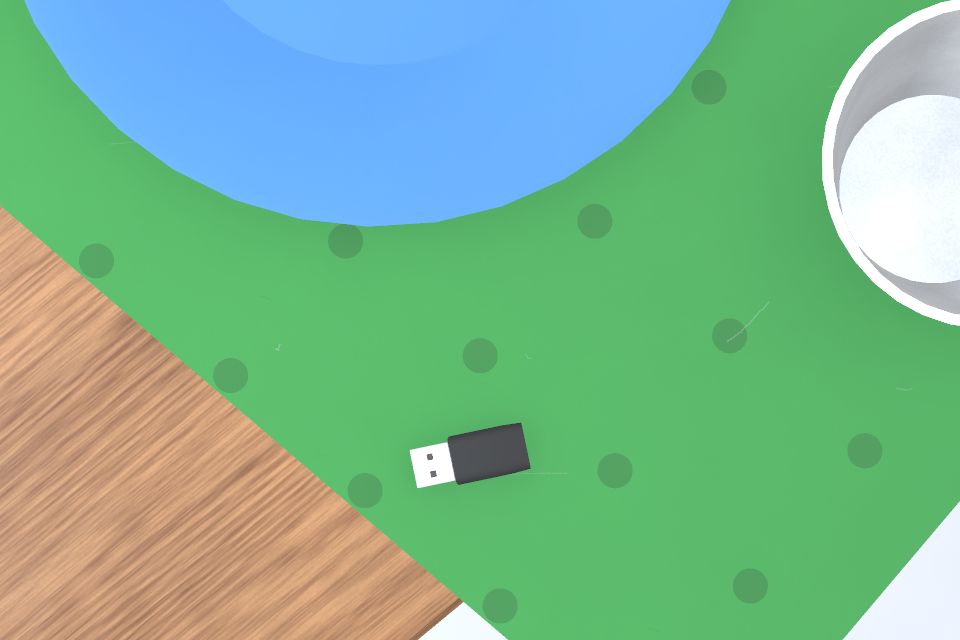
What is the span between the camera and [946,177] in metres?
0.834

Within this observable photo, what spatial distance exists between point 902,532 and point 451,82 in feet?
0.641

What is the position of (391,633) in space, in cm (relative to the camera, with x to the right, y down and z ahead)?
(-2.7, 9.6, 83.3)

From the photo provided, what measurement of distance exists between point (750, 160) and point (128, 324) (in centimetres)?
19.8

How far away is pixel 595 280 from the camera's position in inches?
32.94

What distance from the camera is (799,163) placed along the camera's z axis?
83.8 cm

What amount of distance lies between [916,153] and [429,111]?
0.150m

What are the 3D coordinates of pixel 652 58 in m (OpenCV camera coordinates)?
(0.052, -0.079, 0.825)

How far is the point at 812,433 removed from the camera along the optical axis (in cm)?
83.5

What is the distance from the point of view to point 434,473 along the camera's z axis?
0.829m

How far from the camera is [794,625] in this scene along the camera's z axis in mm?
833

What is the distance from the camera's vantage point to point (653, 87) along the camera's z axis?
0.824 metres

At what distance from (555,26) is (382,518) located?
0.160 m

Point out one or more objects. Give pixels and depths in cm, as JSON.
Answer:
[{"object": "USB stick", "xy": [472, 456], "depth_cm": 82.8}]

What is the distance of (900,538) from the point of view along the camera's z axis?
0.834 m
